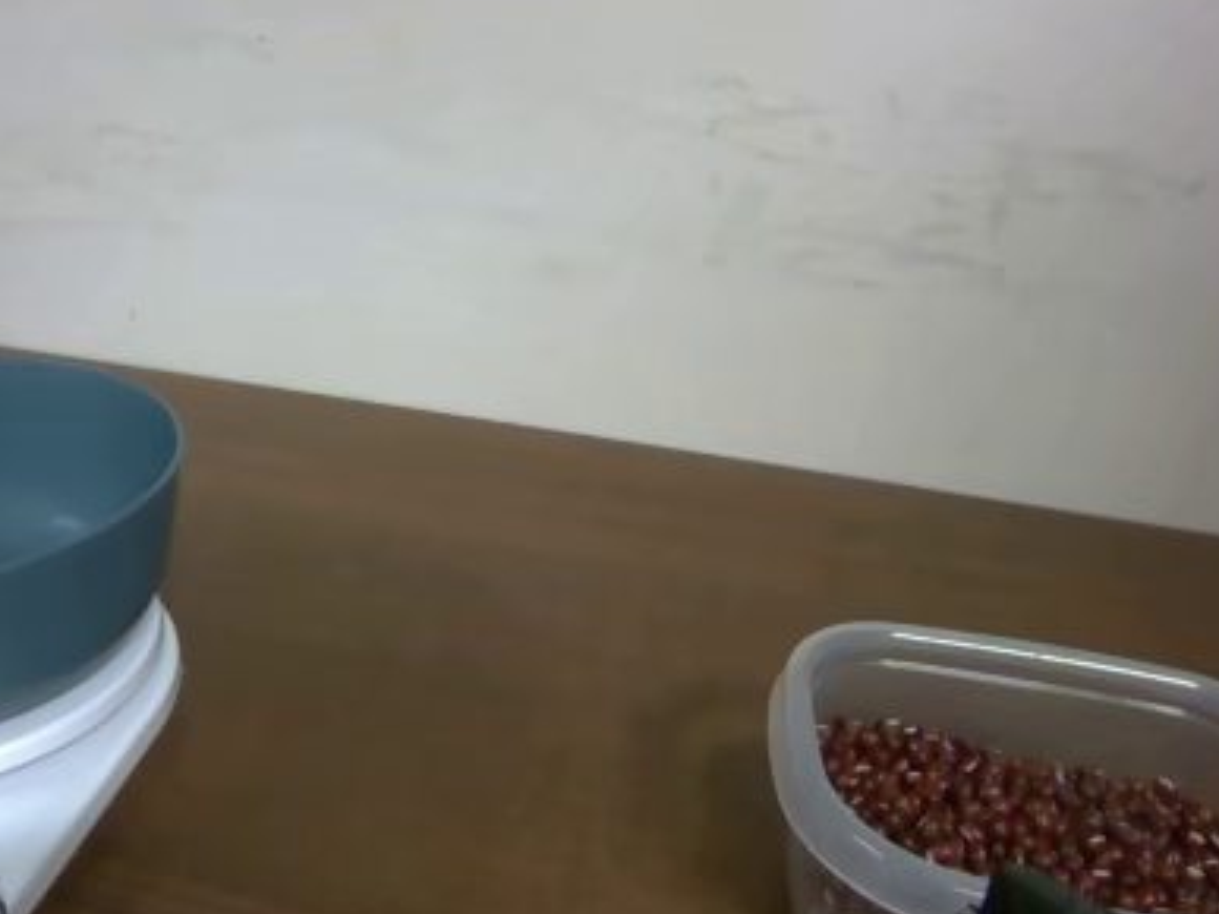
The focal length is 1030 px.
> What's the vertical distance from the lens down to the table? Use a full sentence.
The camera is 250 millimeters above the table.
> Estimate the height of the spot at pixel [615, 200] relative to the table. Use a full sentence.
The spot at pixel [615, 200] is 139 millimeters above the table.
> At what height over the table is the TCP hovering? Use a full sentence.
To bring its tips level with the table, the hand must descend 173 millimeters.
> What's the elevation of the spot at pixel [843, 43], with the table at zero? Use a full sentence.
Measured up from the table, the spot at pixel [843, 43] is at 228 millimeters.
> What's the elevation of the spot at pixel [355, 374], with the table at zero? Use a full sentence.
Relative to the table, the height of the spot at pixel [355, 374] is 16 millimeters.
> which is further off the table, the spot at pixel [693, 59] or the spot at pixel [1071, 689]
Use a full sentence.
Of the spot at pixel [693, 59] and the spot at pixel [1071, 689], the spot at pixel [693, 59] is higher.
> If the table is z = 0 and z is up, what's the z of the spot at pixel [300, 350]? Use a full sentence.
The spot at pixel [300, 350] is 26 millimeters above the table.
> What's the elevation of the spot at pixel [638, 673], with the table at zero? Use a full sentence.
Relative to the table, the height of the spot at pixel [638, 673] is 0 millimeters.
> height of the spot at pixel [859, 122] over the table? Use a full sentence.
Measured up from the table, the spot at pixel [859, 122] is at 193 millimeters.
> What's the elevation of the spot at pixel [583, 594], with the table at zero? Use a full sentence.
Measured up from the table, the spot at pixel [583, 594] is at 0 millimeters.
